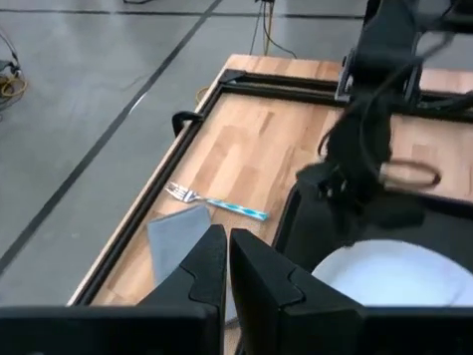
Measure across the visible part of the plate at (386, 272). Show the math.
Physical size ≈ 22.4 cm
Opposite edges: (313, 272), (472, 273)
Apparent size = √((472 - 313)² + (273 - 272)²) = 159 px
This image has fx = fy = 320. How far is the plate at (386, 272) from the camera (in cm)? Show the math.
Distance = focal length × physical size / apparent size = 320 × 22.4 / 159 = 45.1 cm
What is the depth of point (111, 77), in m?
2.955
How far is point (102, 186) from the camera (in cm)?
207.8
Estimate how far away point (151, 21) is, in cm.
357.9
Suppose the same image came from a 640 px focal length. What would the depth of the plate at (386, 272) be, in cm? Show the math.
Distance = focal length × physical size / apparent size = 640 × 22.4 / 159 = 90.2 cm
